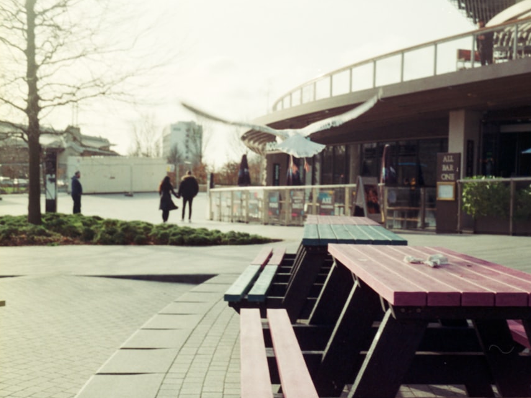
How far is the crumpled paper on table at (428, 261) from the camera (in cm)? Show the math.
Opposite edges: (403, 261), (447, 258)
Actual size ≈ 20.4 cm
Apparent size = √((447 - 403)² + (261 - 258)²) = 44 px
Focal length ≈ 610 px
Distance from the camera = focal length × actual size / apparent size = 610 × 20.4 / 44 = 282.8 cm
